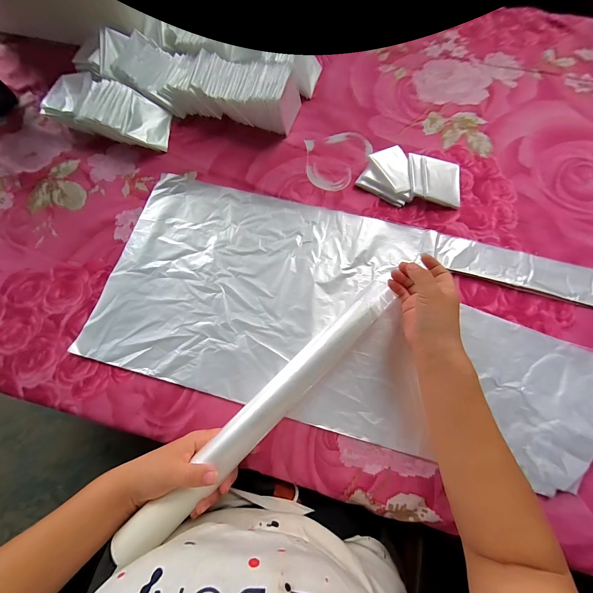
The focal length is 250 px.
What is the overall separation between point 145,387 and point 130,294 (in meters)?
0.135

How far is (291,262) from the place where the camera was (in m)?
0.382

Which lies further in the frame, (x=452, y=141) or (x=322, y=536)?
(x=452, y=141)

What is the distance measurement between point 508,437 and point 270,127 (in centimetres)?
57.3

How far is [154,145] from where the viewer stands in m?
0.430

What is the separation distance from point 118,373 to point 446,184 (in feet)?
1.813

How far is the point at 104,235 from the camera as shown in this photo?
403 mm

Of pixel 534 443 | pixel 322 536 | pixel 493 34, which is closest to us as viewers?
pixel 322 536

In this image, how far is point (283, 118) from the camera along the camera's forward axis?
426 millimetres

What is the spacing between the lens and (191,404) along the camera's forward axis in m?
0.332

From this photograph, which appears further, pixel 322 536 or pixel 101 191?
pixel 101 191

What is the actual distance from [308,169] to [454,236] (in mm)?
255

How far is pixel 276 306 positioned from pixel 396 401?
0.200 metres

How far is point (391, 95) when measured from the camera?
46.8 cm

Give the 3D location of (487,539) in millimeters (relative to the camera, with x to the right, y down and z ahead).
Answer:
(171, 218, 229)

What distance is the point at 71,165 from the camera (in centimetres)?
43.3

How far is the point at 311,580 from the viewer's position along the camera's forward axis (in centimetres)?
19.1

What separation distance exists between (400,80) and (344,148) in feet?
0.629

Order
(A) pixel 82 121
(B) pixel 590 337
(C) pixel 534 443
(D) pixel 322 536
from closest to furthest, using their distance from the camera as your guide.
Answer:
(D) pixel 322 536, (C) pixel 534 443, (B) pixel 590 337, (A) pixel 82 121

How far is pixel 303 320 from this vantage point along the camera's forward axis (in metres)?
0.360

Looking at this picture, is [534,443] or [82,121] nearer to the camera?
[534,443]

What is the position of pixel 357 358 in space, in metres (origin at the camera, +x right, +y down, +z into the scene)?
(0.082, 0.083, 0.343)

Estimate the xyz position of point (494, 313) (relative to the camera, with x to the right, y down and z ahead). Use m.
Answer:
(0.277, 0.024, 0.355)
